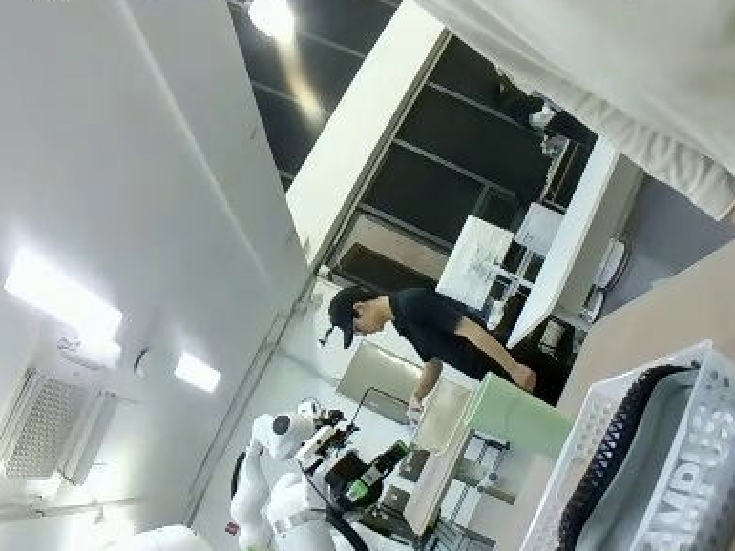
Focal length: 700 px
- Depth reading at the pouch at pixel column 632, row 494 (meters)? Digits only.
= 0.47
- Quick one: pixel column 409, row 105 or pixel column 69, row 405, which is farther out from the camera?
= pixel column 409, row 105
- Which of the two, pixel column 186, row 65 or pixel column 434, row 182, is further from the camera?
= pixel column 434, row 182
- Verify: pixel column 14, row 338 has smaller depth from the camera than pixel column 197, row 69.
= Yes.
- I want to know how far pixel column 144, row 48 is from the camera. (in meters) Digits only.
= 3.17
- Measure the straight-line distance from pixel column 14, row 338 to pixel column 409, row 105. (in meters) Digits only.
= 3.48
